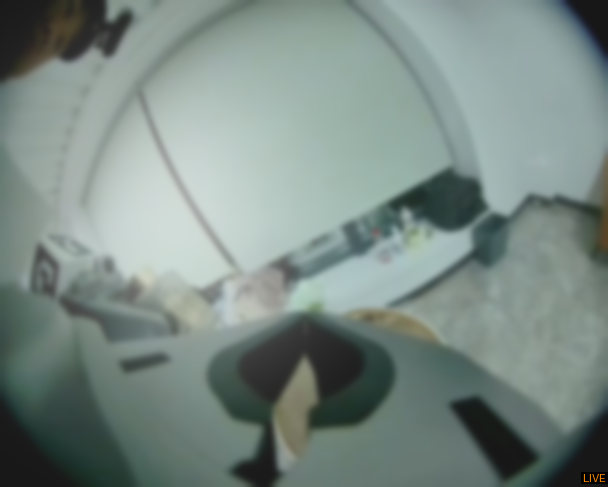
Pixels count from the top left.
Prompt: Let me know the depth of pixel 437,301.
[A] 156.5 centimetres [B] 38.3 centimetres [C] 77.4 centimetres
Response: C

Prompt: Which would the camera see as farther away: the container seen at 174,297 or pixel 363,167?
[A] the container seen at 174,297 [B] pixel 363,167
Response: B

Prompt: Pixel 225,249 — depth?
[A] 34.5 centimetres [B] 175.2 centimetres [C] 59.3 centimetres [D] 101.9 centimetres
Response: D

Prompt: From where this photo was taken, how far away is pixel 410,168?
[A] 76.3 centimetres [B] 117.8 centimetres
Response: A

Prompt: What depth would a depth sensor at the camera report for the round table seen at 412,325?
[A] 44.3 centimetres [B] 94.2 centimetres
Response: A

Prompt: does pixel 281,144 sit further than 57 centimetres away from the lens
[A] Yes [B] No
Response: A

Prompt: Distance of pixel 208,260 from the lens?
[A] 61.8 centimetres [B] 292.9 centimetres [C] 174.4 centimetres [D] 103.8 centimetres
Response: D

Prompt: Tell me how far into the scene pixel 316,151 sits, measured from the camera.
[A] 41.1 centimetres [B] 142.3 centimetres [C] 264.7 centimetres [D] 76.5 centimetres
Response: D

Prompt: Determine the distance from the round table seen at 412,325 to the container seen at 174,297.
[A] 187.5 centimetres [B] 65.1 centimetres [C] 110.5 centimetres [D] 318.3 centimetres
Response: B

